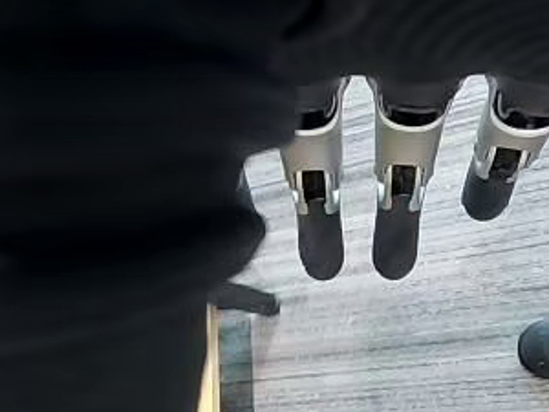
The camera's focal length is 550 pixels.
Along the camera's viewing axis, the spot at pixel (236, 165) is 0.060 metres out.
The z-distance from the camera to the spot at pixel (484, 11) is 0.068 metres.
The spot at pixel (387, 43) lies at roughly 0.073 metres from the camera.
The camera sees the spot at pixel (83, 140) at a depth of 0.048 metres.
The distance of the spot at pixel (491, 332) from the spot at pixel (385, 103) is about 0.482 metres.
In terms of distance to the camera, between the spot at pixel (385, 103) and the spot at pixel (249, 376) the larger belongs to the spot at pixel (249, 376).
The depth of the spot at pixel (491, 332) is 0.535 metres.
